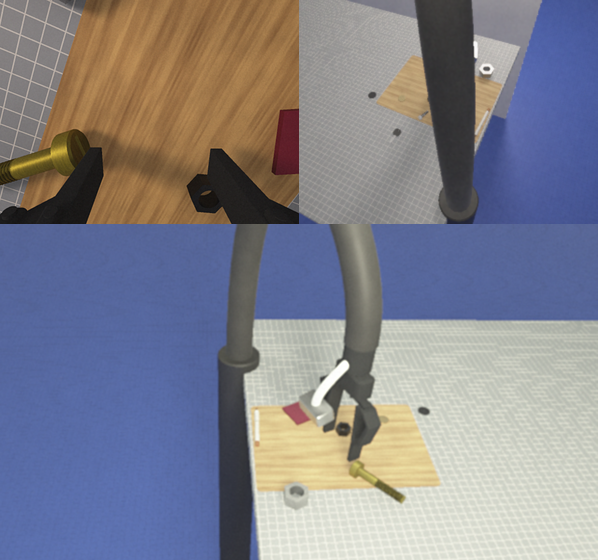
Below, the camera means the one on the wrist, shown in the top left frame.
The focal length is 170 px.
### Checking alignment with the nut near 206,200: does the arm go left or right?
Right.

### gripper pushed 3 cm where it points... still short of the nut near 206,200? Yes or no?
No.

